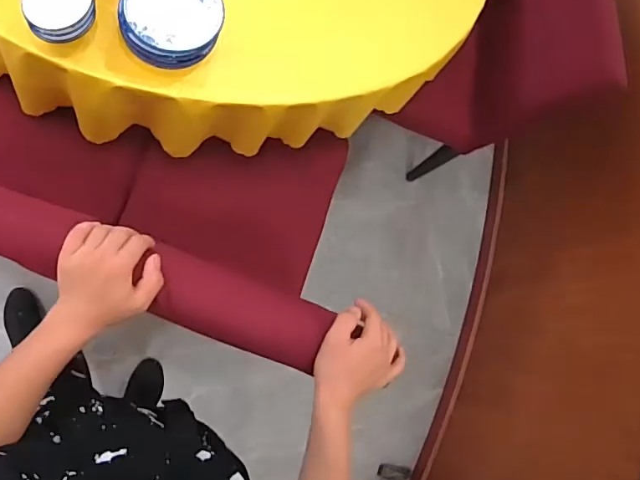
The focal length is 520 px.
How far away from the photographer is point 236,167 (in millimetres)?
1014

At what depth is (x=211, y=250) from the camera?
3.134ft

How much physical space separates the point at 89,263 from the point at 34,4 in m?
0.432

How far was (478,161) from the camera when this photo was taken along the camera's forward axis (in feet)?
6.260

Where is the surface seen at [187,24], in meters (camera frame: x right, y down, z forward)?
(-0.191, -0.332, 0.729)

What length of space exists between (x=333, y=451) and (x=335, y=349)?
0.117m

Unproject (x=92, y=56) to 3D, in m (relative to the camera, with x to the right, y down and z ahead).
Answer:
(-0.349, -0.293, 0.723)

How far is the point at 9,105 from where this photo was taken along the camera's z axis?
0.904m

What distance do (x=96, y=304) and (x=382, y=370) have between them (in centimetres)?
34.4

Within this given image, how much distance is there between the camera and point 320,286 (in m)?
1.683

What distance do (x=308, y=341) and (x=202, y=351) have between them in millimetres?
940

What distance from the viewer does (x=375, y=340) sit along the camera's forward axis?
60.4 cm

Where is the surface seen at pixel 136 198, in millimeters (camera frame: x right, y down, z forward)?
(-365, -81, 983)

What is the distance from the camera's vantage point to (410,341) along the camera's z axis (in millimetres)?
1763

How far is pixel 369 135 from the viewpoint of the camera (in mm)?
1749

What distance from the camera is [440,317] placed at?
1.814 metres
